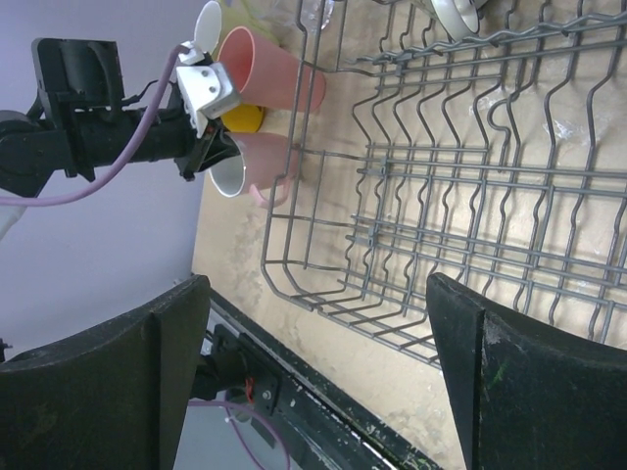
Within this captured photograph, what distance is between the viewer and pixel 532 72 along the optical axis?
0.340m

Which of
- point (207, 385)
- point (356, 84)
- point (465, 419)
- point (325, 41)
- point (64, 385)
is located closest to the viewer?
point (64, 385)

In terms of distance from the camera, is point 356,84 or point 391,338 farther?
point 356,84

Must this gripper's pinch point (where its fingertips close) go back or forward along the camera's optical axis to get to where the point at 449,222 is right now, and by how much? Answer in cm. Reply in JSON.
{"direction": "forward", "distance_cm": 25.1}

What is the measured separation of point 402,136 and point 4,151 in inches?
15.12

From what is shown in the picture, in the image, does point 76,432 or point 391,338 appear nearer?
point 76,432

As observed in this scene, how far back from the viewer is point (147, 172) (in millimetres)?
742

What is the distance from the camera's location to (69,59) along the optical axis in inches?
13.36

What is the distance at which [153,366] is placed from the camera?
9.9 centimetres

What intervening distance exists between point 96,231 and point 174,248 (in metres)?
0.158

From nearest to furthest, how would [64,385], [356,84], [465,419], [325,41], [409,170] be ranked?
[64,385]
[465,419]
[409,170]
[356,84]
[325,41]

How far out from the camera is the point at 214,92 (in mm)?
375

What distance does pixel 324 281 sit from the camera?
0.534 metres

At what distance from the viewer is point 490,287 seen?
0.369 m

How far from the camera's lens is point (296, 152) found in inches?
21.58

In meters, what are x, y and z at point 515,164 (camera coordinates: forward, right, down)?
(0.350, 0.180, -0.070)

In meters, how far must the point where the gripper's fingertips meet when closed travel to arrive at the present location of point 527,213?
0.276

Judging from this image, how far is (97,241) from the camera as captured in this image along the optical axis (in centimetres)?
71.9

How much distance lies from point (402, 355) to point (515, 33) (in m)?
0.347

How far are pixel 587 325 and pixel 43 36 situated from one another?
2.619ft

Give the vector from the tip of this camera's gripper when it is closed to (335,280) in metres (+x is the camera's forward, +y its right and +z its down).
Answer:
(0.370, 0.022, 0.038)

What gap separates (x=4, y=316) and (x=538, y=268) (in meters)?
0.811

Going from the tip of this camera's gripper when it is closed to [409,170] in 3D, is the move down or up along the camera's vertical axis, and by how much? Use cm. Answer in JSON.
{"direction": "up", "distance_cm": 9.4}

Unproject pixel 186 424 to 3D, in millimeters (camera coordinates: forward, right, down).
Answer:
(822, -287, 397)

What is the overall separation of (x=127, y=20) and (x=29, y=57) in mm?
165

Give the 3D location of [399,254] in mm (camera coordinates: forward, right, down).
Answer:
(444, 91, 16)

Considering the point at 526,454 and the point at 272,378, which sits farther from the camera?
the point at 272,378
